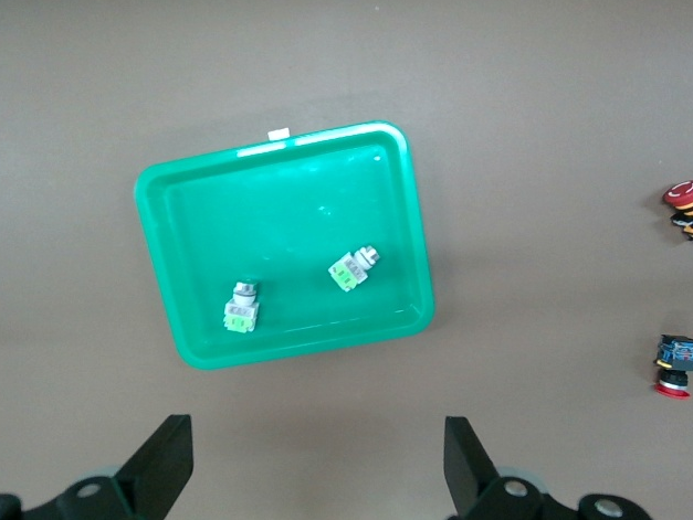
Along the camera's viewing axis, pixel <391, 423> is 591 mm out.
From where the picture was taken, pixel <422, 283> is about 526 mm away.
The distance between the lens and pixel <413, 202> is 509 mm.
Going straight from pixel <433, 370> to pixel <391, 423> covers 96 mm.
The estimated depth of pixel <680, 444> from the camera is 592 mm.
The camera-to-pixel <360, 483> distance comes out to 608 mm.
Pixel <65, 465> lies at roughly 607 mm from the camera.
